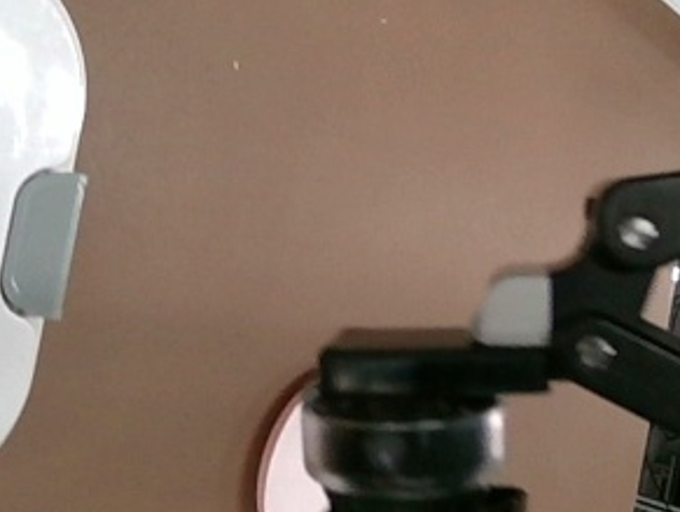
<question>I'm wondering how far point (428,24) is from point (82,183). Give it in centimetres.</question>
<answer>approx. 48.4 cm</answer>
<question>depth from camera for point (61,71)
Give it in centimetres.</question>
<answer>approx. 39.5 cm</answer>
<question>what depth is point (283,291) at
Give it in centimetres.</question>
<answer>approx. 72.3 cm</answer>
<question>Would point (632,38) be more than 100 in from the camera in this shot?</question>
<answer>nope</answer>
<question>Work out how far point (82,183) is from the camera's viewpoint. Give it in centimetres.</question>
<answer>approx. 40.0 cm</answer>
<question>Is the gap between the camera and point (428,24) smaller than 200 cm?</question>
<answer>yep</answer>
